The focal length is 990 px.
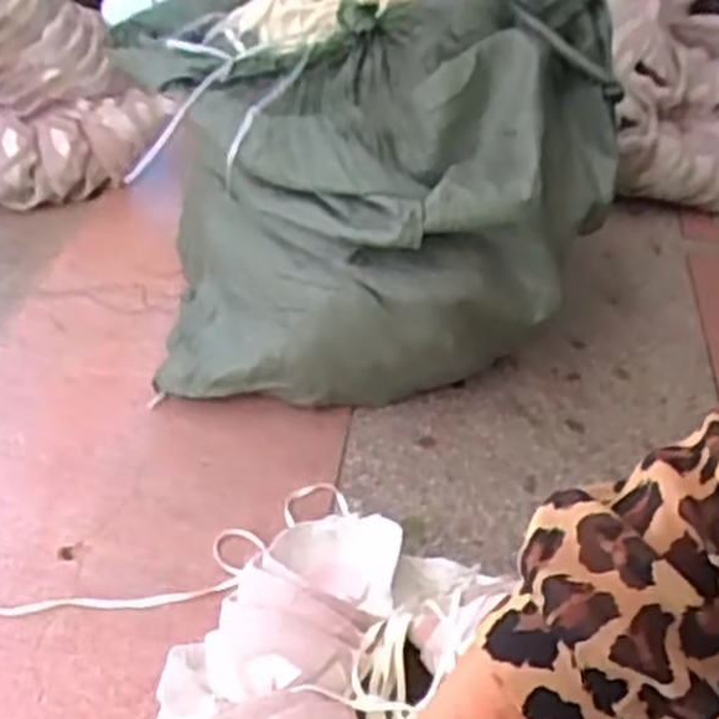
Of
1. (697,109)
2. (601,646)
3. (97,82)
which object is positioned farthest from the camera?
(697,109)

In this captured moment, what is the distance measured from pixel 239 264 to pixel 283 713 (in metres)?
0.680

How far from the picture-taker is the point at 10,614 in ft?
3.476

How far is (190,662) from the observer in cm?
97.9

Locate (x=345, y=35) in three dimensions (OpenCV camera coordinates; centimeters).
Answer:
(-1.7, -40.4, 131.1)

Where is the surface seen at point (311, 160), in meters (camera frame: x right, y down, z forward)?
(-0.056, -0.233, 1.220)

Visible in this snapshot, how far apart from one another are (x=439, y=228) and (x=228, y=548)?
0.452m

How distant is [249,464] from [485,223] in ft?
1.377

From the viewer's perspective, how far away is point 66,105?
171.5 cm

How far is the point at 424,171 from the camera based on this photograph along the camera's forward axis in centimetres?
130.5

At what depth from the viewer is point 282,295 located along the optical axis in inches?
51.28

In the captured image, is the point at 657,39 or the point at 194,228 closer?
the point at 194,228

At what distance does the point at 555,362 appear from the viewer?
1.543m

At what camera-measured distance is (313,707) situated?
2.737 ft

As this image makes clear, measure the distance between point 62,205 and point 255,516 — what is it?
0.832m

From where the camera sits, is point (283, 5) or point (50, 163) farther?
point (50, 163)

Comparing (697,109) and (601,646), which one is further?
(697,109)

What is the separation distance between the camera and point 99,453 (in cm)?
129.1

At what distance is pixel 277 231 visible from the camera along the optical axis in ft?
4.191

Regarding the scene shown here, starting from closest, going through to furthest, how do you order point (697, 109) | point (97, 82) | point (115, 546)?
point (115, 546), point (97, 82), point (697, 109)

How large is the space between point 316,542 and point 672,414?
688mm

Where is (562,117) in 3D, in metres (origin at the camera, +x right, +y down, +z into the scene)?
(0.263, -0.308, 1.314)

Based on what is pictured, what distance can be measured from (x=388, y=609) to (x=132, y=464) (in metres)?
0.445
